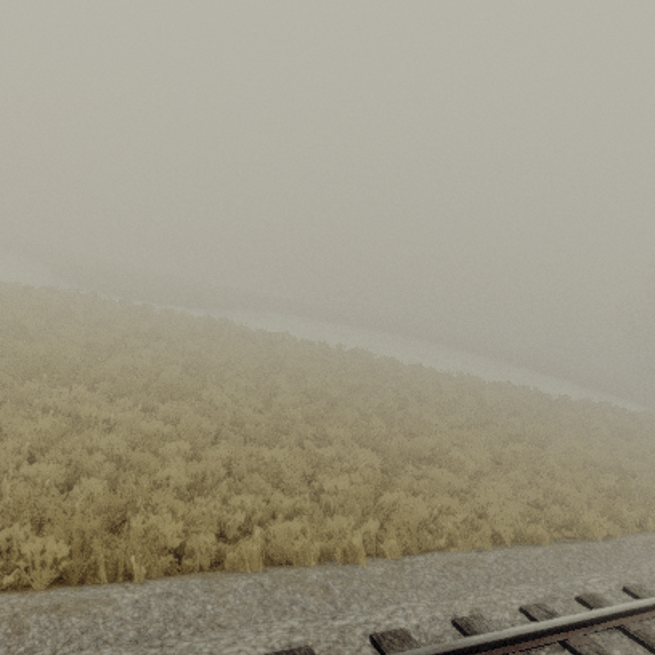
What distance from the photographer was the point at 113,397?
37.8 ft

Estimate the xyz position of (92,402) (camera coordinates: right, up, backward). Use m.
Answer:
(-4.69, -1.52, -9.92)

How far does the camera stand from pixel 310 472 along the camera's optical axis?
9386 millimetres

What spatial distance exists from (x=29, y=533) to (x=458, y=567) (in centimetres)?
530

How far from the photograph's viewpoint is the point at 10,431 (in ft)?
26.4

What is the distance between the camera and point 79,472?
24.4 feet

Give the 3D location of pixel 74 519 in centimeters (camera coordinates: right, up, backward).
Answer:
(-279, -213, -538)

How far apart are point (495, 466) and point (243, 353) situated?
10.3m

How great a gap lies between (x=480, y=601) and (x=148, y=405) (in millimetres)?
8238

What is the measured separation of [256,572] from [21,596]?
94.1 inches

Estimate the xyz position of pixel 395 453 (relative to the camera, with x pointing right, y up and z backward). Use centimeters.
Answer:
(146, -277, -1097)

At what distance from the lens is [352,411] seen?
13757 mm

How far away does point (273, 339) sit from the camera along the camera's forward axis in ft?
84.3

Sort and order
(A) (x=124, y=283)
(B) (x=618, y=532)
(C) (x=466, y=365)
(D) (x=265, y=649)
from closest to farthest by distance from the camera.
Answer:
(D) (x=265, y=649) < (B) (x=618, y=532) < (A) (x=124, y=283) < (C) (x=466, y=365)

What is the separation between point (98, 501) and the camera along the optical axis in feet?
20.6

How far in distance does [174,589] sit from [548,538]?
245 inches

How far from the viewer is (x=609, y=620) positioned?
5.82 m

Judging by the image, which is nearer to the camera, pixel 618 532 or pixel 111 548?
pixel 111 548

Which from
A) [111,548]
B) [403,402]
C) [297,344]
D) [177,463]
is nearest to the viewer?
[111,548]

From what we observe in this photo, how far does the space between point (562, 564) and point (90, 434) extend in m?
7.94

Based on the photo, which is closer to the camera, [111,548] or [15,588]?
[15,588]

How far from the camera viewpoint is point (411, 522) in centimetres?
764

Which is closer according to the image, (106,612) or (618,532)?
(106,612)
